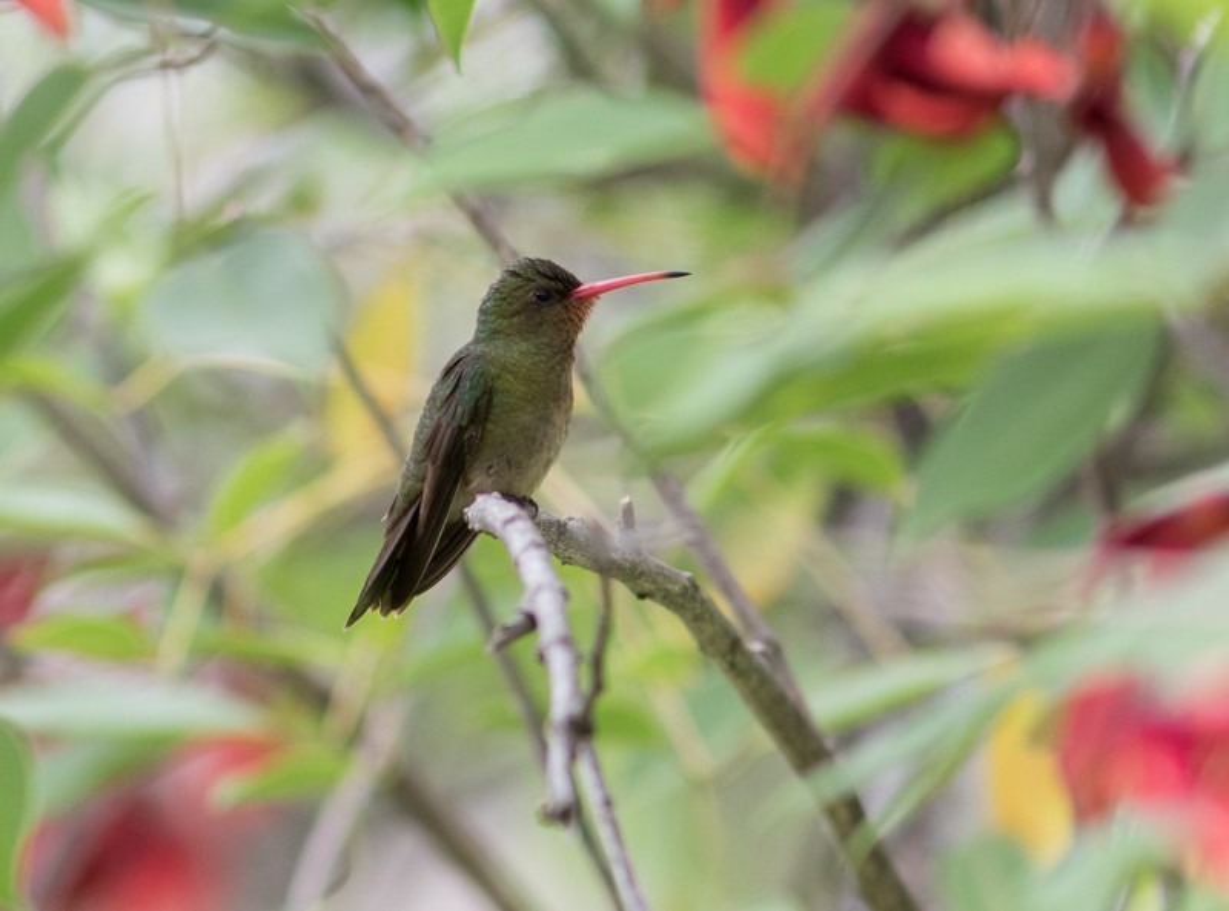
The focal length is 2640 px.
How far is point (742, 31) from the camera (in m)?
0.517
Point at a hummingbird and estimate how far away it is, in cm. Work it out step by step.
Location: (487, 423)
Opposite edges: (349, 626), (573, 275)
Size in pixels = √((573 - 349)² + (626 - 275)²) = 416 px
Physical size ≈ 7.3 cm
Depth = focal length · physical size / size in pixels = 2640 · 7.3 / 416 = 46.3 cm
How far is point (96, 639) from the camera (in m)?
0.514
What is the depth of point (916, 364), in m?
0.459
